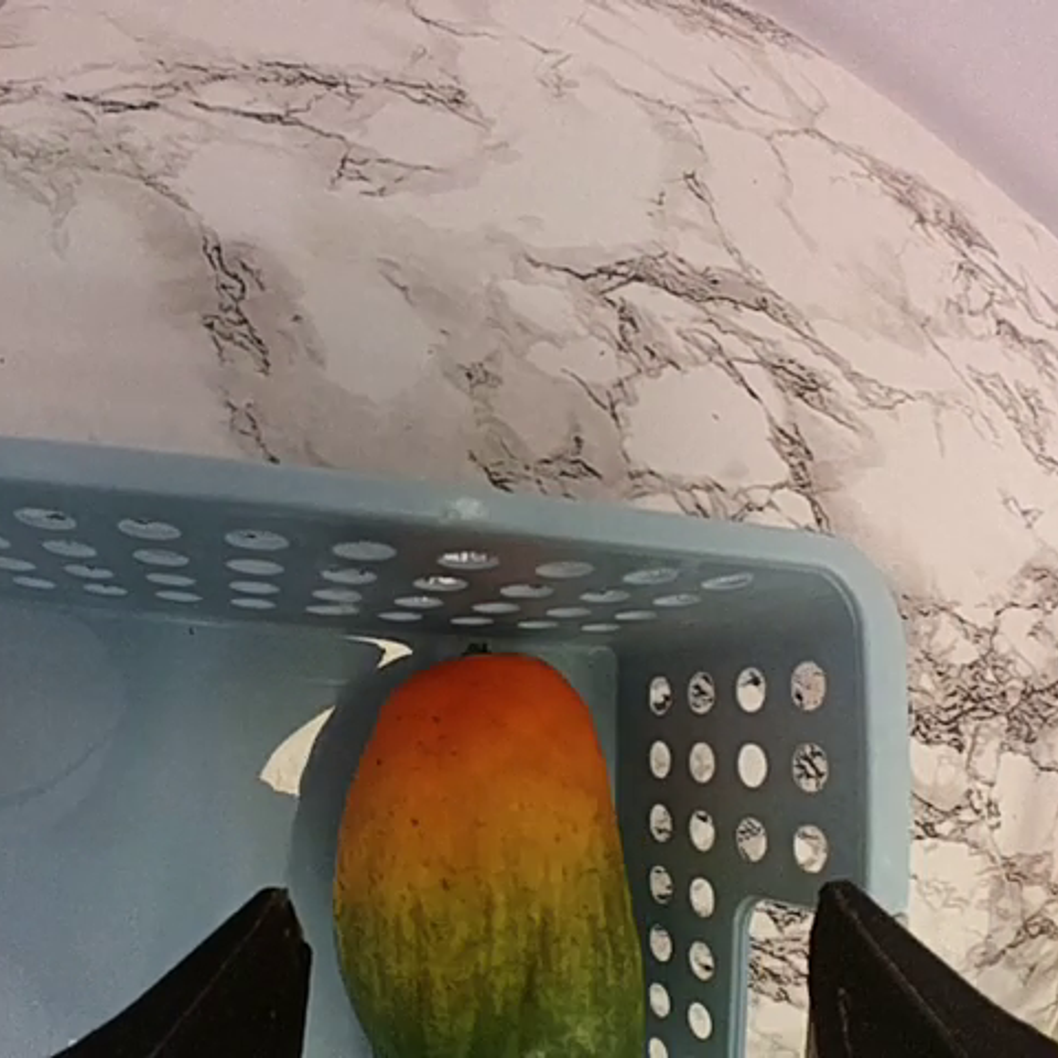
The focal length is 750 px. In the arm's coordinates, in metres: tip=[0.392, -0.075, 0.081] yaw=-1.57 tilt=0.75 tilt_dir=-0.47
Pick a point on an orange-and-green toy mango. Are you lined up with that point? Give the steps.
Orange-and-green toy mango: pixel (483, 860)
Going straight down, the gripper lands at: (505, 896)
Error right in the image: about -0.003 m
Error up in the image: about 0.006 m
Image right, in the arm's axes = (cos(yaw), sin(yaw)) = (cos(-1.57), sin(-1.57)) = (0.001, -1.000)
Image up, in the arm's axes = (-sin(yaw), cos(yaw)) = (1.000, 0.001)
Move = error right * image right + error up * image up = -0.003 * (0.001, -1.000) + 0.006 * (1.000, 0.001) = (0.006, 0.003) m
New position = tip + move = (0.392, -0.075) + (0.006, 0.003) = (0.398, -0.072) m
Distance to move = sqrt(0.006^2 + 0.003^2) = 0.007 m
Lined up (within 0.02 m)? 0.007 < 0.02, so yes
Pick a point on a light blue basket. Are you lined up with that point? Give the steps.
Light blue basket: pixel (490, 552)
Going straight down, the gripper lands at: (505, 896)
Error right in the image: about -0.009 m
Error up in the image: about 0.053 m
Image right, in the arm's axes = (cos(yaw), sin(yaw)) = (cos(-1.57), sin(-1.57)) = (0.001, -1.000)
Image up, in the arm's axes = (-sin(yaw), cos(yaw)) = (1.000, 0.001)
Move = error right * image right + error up * image up = -0.009 * (0.001, -1.000) + 0.053 * (1.000, 0.001) = (0.053, 0.009) m
New position = tip + move = (0.392, -0.075) + (0.053, 0.009) = (0.445, -0.066) m
Distance to move = sqrt(0.053^2 + 0.009^2) = 0.054 m
Lined up (within 0.02 m)? 0.054 >= 0.02, so no
